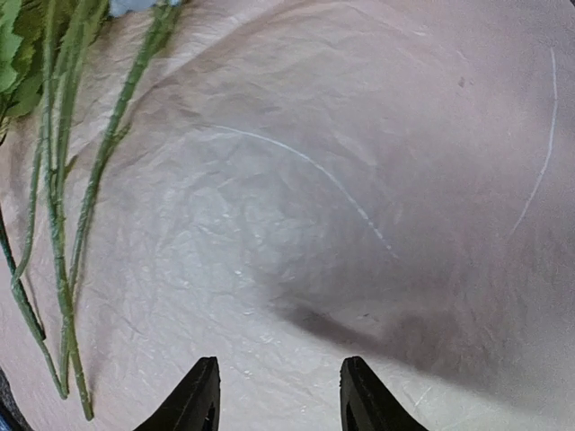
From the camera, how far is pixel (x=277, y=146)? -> ~0.116m.
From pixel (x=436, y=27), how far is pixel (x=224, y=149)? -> ~0.101m.
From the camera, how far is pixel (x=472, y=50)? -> ~0.089m.
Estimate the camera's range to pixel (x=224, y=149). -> ~0.124m.
